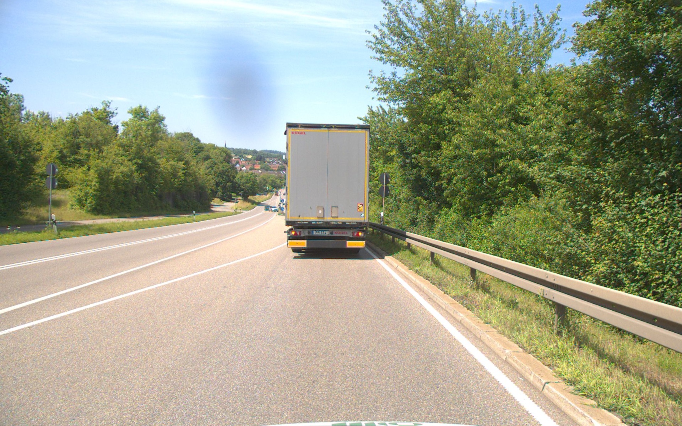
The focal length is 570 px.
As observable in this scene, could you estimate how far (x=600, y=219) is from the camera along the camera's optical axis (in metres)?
10.5

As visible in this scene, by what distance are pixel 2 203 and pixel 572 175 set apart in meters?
38.0

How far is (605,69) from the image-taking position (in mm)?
9094

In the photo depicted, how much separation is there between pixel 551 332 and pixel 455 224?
52.0 feet

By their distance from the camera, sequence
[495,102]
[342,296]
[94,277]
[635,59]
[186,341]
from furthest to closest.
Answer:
[495,102], [94,277], [342,296], [635,59], [186,341]

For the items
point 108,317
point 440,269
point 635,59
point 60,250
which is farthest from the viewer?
point 60,250

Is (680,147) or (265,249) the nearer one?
(680,147)

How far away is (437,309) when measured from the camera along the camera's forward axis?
881 cm

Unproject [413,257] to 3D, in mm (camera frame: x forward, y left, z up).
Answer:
(16238, -1902, -1300)

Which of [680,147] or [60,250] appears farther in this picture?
[60,250]

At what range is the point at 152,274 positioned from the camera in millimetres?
12873

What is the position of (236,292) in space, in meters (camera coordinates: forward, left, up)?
(10.38, 2.00, -1.43)

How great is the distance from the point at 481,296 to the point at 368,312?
225 centimetres

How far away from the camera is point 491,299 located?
8.91 m

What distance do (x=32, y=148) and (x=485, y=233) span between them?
3557cm

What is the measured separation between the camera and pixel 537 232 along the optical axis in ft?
44.7

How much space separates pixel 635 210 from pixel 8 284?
11418mm

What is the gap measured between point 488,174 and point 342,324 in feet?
45.9

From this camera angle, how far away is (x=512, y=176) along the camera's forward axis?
17.3m

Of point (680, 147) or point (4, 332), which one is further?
point (680, 147)

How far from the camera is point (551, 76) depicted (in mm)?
20881

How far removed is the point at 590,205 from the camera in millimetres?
10874

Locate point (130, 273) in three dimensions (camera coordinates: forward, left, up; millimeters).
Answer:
(13215, 4990, -1395)
